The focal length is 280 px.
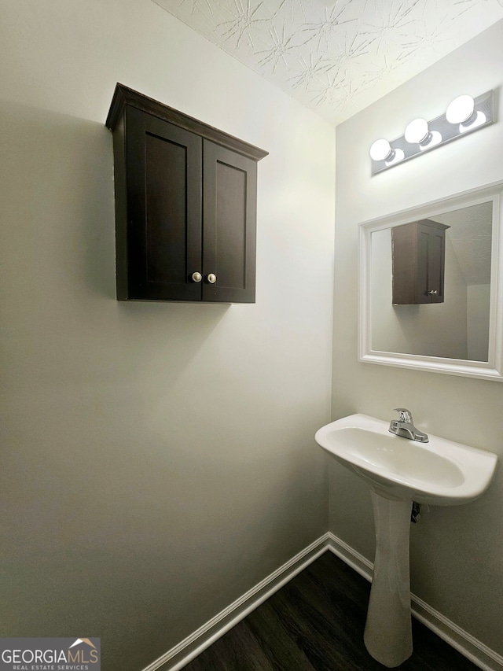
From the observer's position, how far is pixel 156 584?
115 cm

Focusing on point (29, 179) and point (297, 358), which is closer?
point (29, 179)

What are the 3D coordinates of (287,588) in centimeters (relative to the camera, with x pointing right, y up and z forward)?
(20, -140, 156)

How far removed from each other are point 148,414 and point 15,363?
0.46m

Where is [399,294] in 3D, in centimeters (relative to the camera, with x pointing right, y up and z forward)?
(78, 21, 147)

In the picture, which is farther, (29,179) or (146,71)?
(146,71)

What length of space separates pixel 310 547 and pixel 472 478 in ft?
3.74

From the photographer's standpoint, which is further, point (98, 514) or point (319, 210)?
point (319, 210)

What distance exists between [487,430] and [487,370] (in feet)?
0.84

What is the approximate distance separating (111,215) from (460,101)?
147cm

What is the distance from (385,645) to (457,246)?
69.5 inches

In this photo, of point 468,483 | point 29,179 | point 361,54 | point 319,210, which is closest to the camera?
point 29,179

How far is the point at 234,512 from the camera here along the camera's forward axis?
4.51ft

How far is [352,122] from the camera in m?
1.62

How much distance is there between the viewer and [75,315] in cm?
94

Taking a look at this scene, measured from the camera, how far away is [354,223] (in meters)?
1.64

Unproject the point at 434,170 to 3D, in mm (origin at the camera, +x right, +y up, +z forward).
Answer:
(848, 766, 1305)

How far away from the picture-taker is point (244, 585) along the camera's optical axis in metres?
1.43

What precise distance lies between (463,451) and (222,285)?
4.04 ft

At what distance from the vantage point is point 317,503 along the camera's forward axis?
5.84ft

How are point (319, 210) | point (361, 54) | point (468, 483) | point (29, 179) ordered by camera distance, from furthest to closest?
point (319, 210) > point (361, 54) > point (468, 483) > point (29, 179)

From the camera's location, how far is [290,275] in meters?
1.54

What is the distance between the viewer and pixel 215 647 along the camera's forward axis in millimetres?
1273
